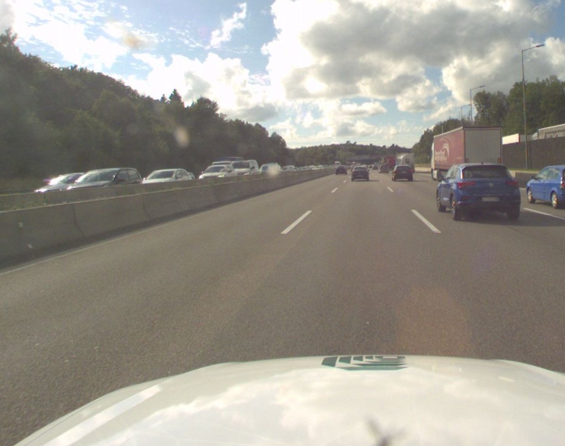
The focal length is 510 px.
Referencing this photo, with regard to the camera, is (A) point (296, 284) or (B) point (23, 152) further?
(B) point (23, 152)

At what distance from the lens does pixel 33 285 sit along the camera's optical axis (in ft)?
24.7

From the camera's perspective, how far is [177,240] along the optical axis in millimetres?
11465

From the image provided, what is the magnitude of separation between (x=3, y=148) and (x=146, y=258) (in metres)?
72.6

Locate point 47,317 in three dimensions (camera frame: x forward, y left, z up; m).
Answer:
(5.97, 2.40, -0.94)

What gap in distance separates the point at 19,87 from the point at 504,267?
3349 inches

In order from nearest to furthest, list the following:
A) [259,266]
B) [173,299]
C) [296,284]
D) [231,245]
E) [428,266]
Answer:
[173,299]
[296,284]
[428,266]
[259,266]
[231,245]

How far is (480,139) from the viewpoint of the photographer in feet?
99.8

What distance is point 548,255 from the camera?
25.8 ft

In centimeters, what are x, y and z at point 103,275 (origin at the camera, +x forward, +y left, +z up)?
(790, 247, -69)

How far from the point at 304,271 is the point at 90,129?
66.1m

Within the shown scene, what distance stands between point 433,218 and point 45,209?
9.33 m

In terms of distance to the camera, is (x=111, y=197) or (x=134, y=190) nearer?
(x=111, y=197)

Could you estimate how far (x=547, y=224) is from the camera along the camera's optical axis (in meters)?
11.4

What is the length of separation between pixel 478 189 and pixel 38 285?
8.98 m

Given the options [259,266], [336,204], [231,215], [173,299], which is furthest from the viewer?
[336,204]

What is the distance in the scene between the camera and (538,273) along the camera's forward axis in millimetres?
6645

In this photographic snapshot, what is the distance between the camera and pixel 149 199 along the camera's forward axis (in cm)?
1580

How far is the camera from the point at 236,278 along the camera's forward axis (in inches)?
289

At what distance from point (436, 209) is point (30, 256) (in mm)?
11784

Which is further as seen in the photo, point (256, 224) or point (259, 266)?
point (256, 224)

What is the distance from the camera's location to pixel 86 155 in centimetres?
6774

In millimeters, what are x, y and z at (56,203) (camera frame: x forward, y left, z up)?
(12882, 5125, 530)
